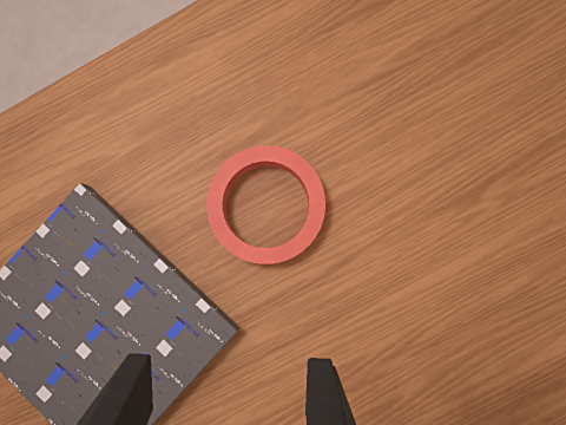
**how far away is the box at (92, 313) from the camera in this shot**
It's roughly 40.5 cm from the lens.

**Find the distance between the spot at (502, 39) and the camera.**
The camera is 44.5 cm from the spot at (502, 39).

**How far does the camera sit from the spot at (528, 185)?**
Depth: 43.2 cm.

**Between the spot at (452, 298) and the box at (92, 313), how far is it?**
It's about 31.8 cm.

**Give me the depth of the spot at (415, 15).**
Approximately 44.9 cm.

